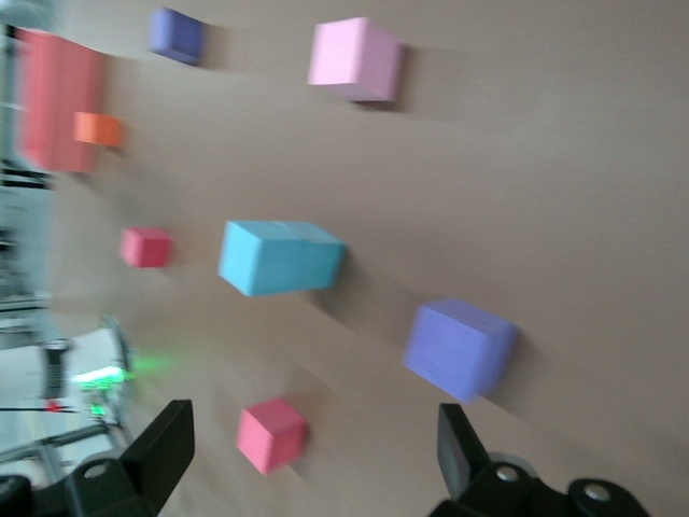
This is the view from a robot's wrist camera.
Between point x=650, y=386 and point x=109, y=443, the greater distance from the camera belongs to point x=109, y=443.
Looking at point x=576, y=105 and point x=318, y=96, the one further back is point x=318, y=96.
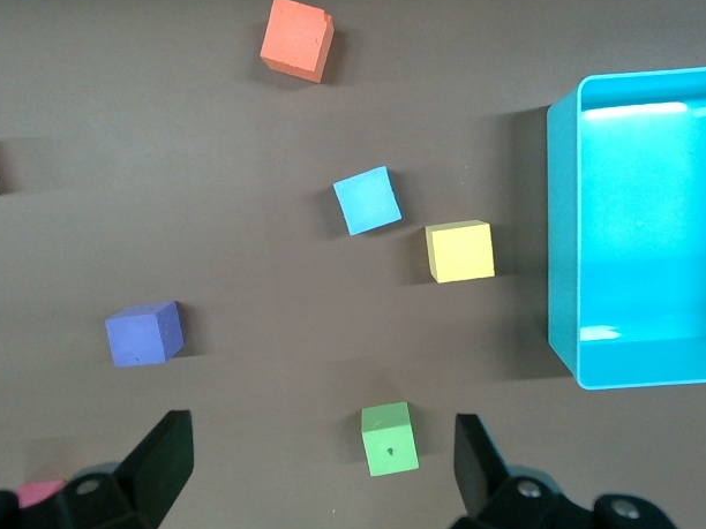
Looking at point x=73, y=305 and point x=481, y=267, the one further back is point x=73, y=305.
